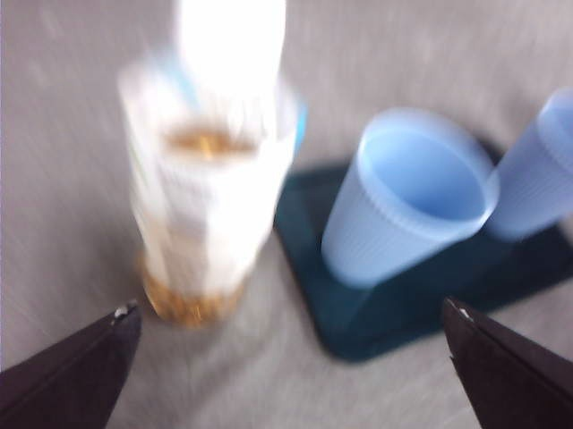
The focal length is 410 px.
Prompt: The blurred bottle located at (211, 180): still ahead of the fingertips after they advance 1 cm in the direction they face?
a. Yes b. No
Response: a. Yes

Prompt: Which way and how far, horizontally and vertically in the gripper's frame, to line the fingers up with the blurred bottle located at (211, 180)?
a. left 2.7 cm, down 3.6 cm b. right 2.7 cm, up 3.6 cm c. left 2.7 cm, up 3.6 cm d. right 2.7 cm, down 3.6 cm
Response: c. left 2.7 cm, up 3.6 cm

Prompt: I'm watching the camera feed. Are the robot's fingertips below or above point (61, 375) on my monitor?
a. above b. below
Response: a. above

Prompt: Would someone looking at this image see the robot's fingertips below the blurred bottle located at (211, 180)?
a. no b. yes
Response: b. yes

